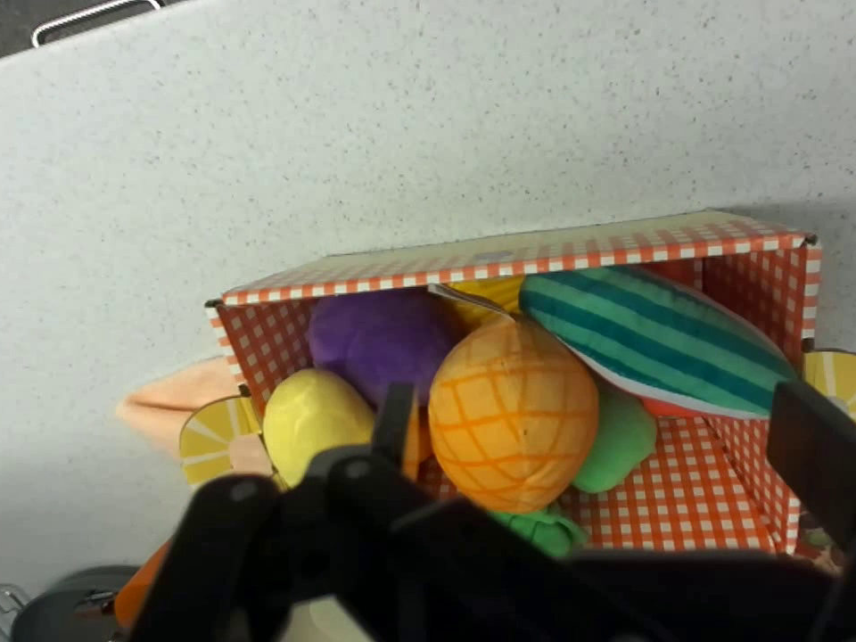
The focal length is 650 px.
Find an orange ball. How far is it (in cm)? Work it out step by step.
Pixel: (512, 408)
Edges: (439, 369), (582, 464)
Size in pixels = sqrt((582 - 439)**2 + (464 - 369)**2) = 172 px
True size ~ 7.8 cm
Distance from the camera = focal length * true size / size in pixels = 650 * 7.8 / 172 = 29.5 cm
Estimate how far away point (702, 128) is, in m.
0.335
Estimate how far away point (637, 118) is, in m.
0.337
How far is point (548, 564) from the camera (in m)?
0.086
